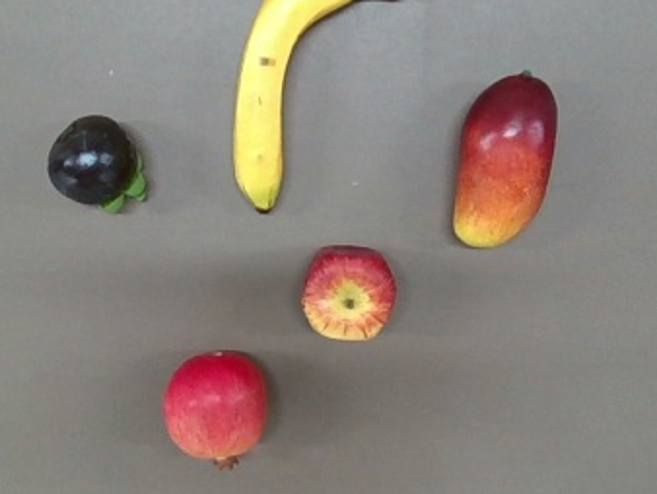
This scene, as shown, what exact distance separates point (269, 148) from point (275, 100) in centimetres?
3.3

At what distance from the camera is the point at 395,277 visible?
0.572m

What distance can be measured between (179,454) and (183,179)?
0.221 m

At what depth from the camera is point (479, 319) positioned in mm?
579

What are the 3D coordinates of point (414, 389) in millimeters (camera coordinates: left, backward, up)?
(-67, -590, -111)

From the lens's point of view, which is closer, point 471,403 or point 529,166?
point 529,166

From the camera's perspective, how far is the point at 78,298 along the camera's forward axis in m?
0.576

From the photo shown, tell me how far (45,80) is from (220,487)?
34.4 centimetres

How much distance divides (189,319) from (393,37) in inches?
10.22

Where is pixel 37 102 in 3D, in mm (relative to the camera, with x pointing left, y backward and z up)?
(214, -546, 107)

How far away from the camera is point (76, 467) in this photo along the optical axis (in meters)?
0.604

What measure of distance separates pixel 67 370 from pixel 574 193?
1.350 feet

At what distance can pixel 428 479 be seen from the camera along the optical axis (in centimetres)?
60.5

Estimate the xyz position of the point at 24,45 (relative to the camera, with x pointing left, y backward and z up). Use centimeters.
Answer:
(22.1, -53.8, 14.6)

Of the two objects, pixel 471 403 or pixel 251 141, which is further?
pixel 471 403

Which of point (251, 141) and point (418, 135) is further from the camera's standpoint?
point (418, 135)

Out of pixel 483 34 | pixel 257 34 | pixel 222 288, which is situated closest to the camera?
pixel 257 34

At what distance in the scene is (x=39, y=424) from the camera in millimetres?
596

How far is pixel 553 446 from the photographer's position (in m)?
0.599

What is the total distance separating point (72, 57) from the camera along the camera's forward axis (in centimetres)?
54.0

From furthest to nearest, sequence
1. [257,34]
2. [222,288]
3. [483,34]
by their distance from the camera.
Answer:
[222,288], [483,34], [257,34]

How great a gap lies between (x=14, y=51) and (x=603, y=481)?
55.9cm

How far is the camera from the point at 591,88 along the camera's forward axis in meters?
0.545
